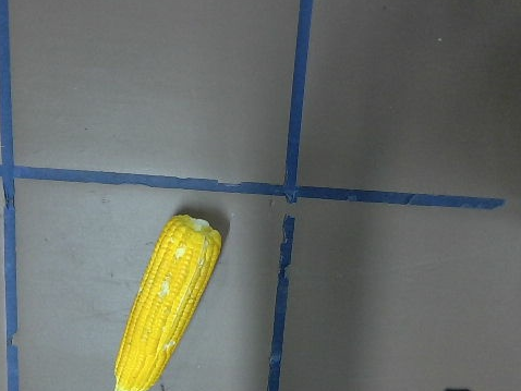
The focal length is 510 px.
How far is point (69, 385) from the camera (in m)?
0.469
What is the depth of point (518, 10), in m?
0.401
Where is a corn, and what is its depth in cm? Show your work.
Location: (188, 249)
Endpoints: (136, 297), (189, 319)
Apparent size = sqrt((189 - 136)**2 + (319 - 297)**2) = 57 px
Physical size ~ 4.7 cm
Distance = focal length * physical size / apparent size = 510 * 4.7 / 57 = 42.1 cm
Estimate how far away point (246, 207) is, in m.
0.434
